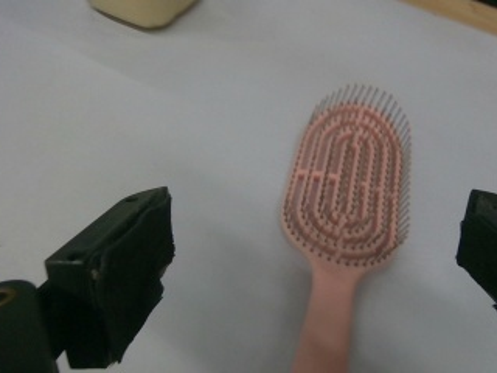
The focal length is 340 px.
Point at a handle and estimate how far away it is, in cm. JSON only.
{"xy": [323, 348], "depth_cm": 15.2}
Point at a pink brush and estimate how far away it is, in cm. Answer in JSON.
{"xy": [345, 205], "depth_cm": 20.0}
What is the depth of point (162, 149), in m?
0.221
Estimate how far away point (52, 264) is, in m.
0.059
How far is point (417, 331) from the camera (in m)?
0.175
